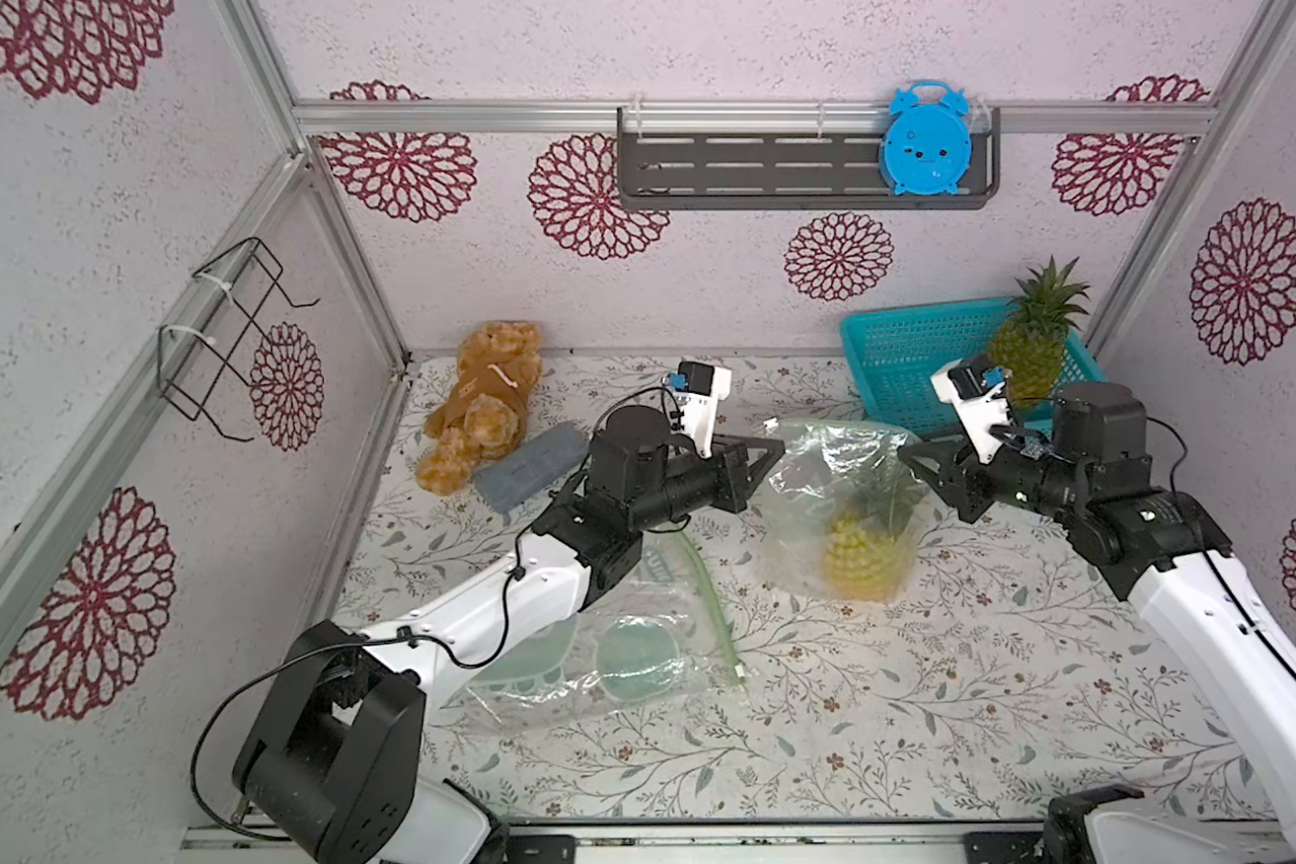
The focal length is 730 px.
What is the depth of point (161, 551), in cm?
75.5
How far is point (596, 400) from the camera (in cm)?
117.8
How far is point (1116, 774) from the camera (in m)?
0.821
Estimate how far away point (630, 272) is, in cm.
116.0
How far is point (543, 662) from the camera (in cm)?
91.6
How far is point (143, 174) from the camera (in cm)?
72.1
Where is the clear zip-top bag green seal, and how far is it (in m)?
(669, 633), 0.918 m
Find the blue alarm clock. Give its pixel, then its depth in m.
(927, 139), 0.904 m
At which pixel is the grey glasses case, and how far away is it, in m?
(513, 478), 1.038 m
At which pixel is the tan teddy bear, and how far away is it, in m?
(480, 420), 0.946 m
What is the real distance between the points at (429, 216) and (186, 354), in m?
0.426
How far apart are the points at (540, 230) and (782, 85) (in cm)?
40.5
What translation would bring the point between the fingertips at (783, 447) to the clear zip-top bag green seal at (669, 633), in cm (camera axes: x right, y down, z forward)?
-12.9, 23.6, 13.5
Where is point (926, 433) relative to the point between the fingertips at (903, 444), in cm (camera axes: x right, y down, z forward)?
2.0, -1.1, -1.3
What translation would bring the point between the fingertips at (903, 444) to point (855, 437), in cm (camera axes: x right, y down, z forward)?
-4.8, -0.7, 0.7
